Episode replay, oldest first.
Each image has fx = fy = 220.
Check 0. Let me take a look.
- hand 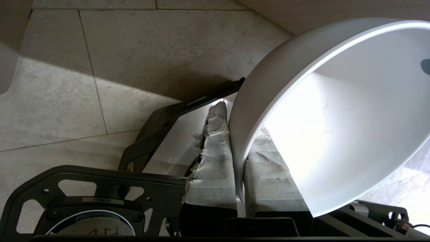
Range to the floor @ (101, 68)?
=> About 57 centimetres from the camera.
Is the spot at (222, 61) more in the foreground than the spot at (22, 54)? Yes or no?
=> no
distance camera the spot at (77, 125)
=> 60 centimetres.
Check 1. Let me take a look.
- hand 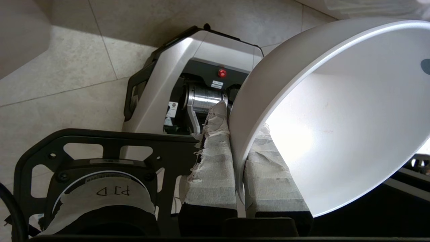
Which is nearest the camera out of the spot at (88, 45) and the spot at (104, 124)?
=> It's the spot at (88, 45).
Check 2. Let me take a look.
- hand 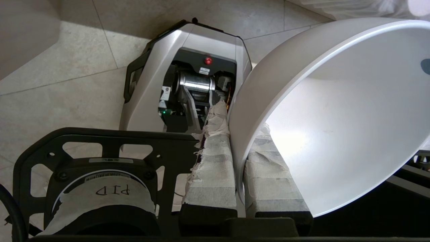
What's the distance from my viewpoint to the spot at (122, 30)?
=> Close to 94 centimetres.
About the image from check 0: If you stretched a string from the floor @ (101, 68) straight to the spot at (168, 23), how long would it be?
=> roughly 21 centimetres
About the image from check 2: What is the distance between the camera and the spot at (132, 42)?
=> Its depth is about 97 centimetres.
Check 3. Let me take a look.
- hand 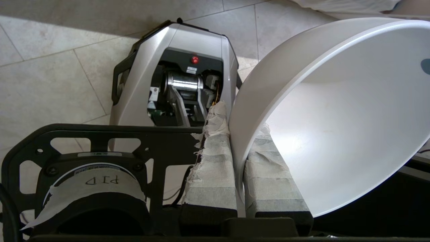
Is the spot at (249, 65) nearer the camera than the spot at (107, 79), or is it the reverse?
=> The spot at (107, 79) is closest.
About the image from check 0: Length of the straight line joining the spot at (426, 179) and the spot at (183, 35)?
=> Approximately 193 centimetres.
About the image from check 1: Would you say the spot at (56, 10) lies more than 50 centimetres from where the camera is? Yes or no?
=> yes
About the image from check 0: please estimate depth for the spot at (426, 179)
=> Close to 151 centimetres.
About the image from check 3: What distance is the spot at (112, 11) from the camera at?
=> 90 centimetres from the camera.
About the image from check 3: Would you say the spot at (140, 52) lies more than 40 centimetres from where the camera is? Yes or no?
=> yes
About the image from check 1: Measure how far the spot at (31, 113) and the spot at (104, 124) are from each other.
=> Roughly 26 centimetres in a straight line.
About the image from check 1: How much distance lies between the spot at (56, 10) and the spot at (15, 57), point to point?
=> About 34 centimetres, straight-line.
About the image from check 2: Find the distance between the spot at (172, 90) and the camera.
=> The spot at (172, 90) sits about 92 centimetres away.
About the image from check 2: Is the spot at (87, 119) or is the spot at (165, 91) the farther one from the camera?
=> The spot at (87, 119) is more distant.
